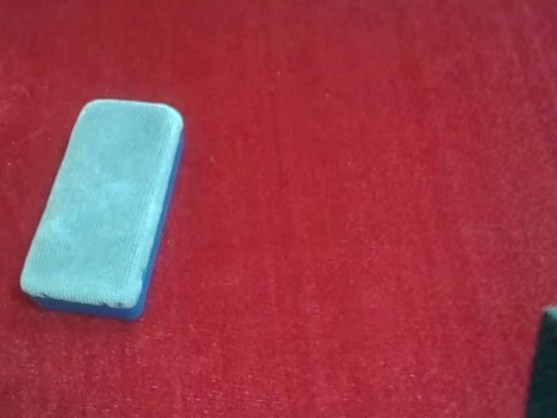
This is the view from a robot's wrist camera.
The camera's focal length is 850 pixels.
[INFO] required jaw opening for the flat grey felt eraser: 0.06 meters
